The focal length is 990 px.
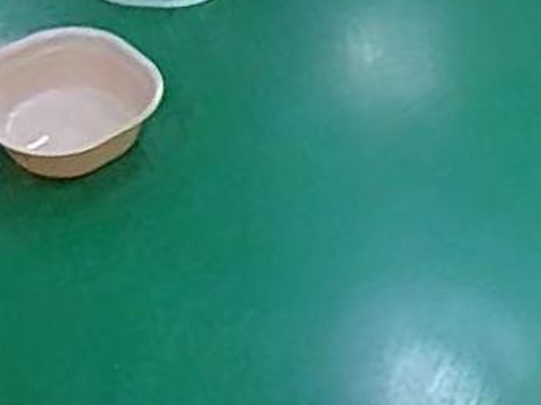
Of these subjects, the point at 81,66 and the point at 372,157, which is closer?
the point at 81,66

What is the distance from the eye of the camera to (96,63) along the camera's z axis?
1.394 metres

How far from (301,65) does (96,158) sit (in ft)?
1.486

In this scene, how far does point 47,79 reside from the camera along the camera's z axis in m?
1.385

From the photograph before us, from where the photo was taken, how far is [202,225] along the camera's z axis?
1.492m

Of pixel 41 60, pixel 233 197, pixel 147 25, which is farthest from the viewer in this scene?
pixel 147 25

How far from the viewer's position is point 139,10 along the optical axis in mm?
1675

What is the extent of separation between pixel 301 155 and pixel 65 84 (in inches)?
15.28

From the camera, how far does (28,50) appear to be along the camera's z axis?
1.374 m

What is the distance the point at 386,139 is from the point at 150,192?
0.415 m

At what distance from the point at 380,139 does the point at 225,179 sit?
291 millimetres

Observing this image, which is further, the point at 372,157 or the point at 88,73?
the point at 372,157

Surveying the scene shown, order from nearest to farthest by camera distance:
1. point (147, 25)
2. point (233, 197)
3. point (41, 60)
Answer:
point (41, 60), point (233, 197), point (147, 25)

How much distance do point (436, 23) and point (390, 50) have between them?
0.450 feet

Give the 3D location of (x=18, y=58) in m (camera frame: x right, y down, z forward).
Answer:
(-0.346, -0.198, 1.377)

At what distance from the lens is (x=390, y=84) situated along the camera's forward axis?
1.754 metres

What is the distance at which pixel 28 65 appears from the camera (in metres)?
1.376

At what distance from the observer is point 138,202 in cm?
148.6

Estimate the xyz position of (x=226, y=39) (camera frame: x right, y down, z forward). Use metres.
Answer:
(-0.074, -0.277, 1.678)

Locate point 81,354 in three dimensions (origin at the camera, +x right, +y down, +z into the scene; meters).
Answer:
(-0.264, 0.212, 1.415)

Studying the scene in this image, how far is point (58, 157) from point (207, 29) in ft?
1.554

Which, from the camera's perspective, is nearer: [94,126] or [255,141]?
[94,126]

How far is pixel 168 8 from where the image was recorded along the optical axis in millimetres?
1690
